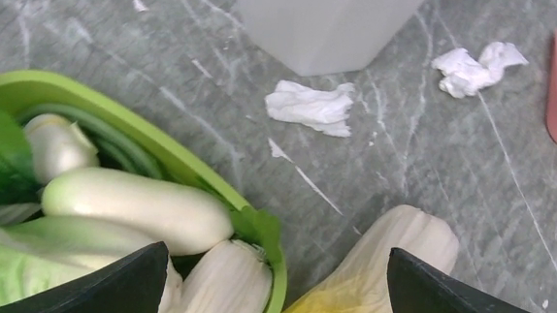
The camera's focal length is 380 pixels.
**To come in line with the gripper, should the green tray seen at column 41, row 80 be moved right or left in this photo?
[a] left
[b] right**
b

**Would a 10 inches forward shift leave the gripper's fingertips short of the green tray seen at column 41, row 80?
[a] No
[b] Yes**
a

